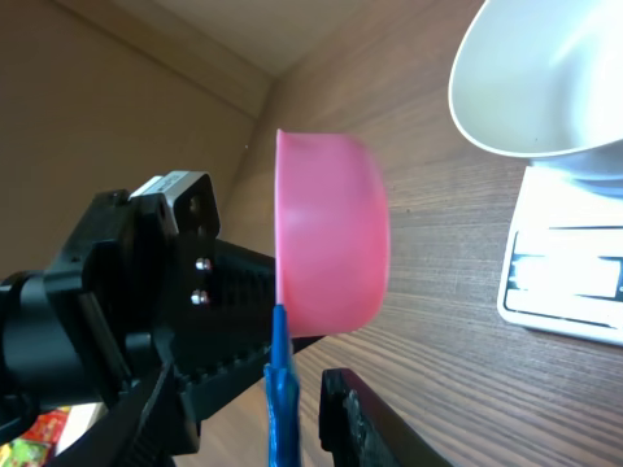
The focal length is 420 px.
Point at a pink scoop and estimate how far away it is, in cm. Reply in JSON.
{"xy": [331, 200], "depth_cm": 12.3}
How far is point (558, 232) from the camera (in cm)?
25.3
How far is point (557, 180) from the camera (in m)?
0.26
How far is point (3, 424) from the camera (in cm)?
16.0
